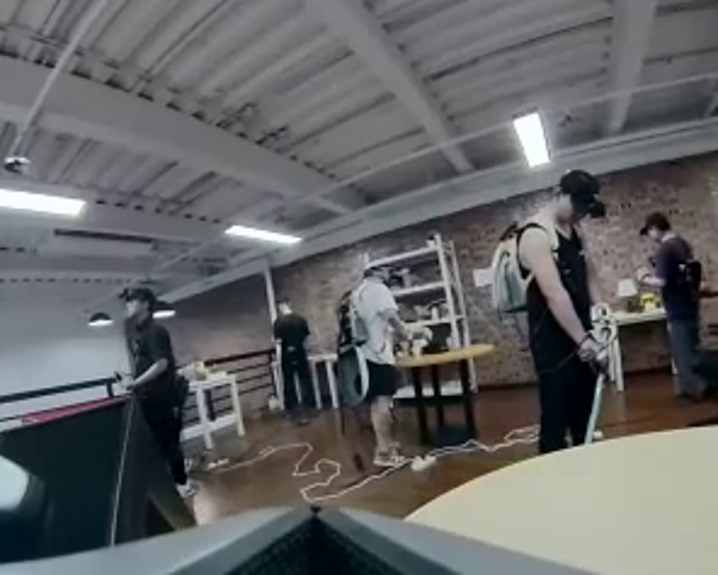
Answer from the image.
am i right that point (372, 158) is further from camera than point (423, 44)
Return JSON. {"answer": true}
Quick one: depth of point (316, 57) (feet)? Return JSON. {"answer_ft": 7.9}
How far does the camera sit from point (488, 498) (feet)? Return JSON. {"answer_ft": 1.7}
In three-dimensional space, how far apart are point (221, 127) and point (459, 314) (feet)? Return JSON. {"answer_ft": 11.1}
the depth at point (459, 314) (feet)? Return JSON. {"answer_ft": 14.9}
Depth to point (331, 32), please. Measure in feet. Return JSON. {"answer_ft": 7.2}
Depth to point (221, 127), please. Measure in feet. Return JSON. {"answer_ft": 9.7}
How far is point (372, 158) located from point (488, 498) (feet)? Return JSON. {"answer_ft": 13.4}
